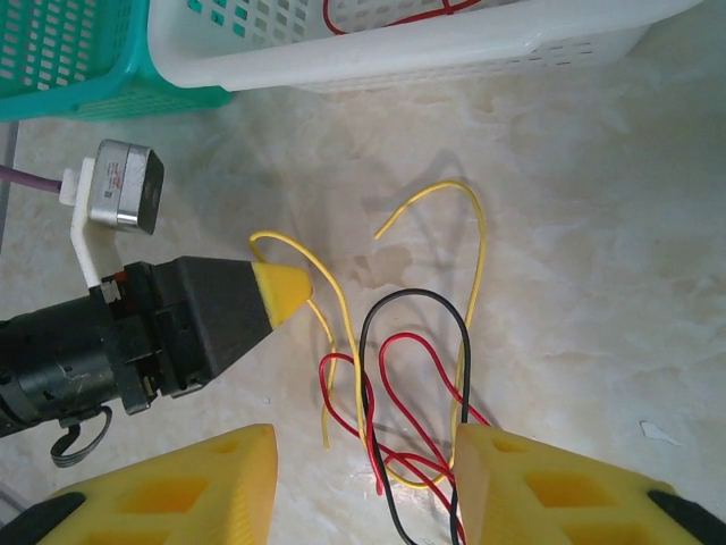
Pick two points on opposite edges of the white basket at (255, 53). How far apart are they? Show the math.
True size ≈ 23.6 cm
Edge pixels: (150, 45), (632, 45)
Size in pixels = 632 − 150 = 482 px
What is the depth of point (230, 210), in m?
0.344
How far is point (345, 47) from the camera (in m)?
0.173
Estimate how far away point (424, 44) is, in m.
0.157
